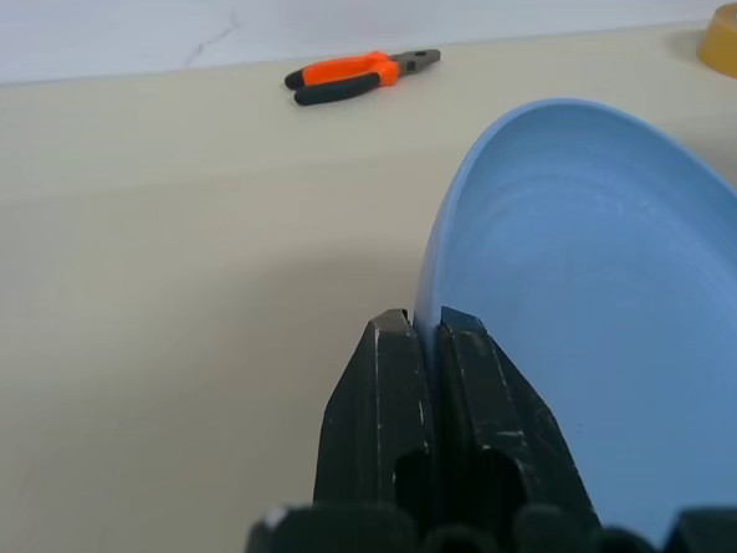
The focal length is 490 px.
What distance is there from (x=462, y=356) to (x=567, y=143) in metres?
0.122

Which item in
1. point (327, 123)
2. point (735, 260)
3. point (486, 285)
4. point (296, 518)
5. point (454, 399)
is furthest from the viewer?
point (327, 123)

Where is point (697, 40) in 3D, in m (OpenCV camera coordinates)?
(0.354, -0.254, 0.522)

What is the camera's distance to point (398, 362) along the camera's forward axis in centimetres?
7.5

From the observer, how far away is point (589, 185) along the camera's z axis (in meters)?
0.175

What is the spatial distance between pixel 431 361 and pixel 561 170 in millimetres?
114

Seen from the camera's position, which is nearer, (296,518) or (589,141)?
(296,518)

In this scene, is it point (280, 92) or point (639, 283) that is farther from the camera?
point (280, 92)

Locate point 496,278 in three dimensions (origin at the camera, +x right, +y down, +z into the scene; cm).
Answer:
(3.6, 0.1, 13.8)

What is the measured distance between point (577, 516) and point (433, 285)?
0.045 metres

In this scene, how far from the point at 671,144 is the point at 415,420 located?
177 mm

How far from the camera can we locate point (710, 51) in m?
0.478

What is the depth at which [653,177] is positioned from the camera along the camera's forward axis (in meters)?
0.187

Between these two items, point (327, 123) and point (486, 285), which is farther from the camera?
point (327, 123)

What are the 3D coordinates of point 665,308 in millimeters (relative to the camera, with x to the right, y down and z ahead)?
(107, 12, 174)

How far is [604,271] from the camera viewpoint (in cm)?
16.6

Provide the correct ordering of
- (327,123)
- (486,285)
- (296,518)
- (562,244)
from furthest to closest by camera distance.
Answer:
(327,123) > (562,244) > (486,285) > (296,518)

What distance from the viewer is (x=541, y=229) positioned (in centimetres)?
15.6

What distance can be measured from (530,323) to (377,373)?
0.081m

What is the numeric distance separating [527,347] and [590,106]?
0.092 m

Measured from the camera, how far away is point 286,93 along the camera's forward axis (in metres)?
0.440

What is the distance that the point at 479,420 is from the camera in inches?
2.56

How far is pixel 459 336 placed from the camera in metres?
0.080
